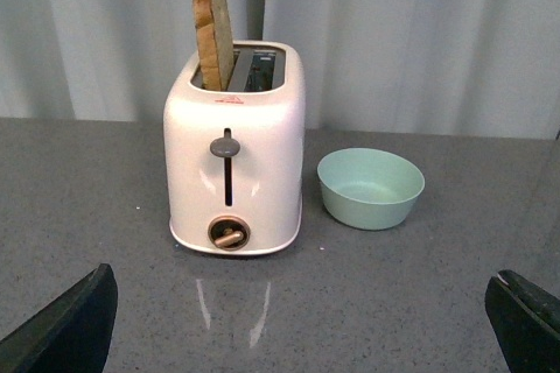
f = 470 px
Estimate the cream rounded two-slot toaster's real width, not how big it looks in the image. Roughly is fine. Write numbers in words.
one hundred twenty-one millimetres
